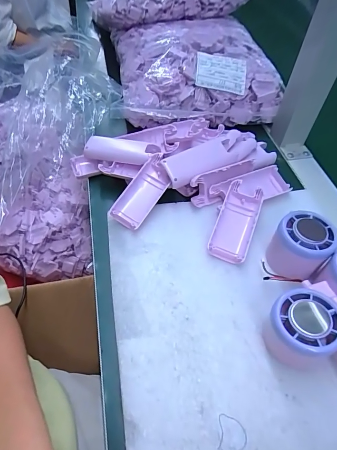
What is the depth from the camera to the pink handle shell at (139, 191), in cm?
39.7
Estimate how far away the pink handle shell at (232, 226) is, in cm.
37.0
